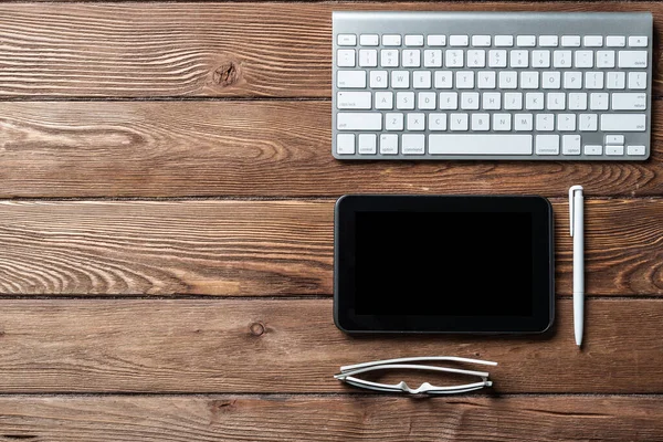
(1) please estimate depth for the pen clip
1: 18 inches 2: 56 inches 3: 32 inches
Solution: 3
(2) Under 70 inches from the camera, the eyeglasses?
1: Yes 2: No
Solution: 1
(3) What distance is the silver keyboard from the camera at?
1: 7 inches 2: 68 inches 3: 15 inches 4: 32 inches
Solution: 4
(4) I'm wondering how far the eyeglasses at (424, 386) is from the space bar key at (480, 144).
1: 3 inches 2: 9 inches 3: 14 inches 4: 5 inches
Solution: 2
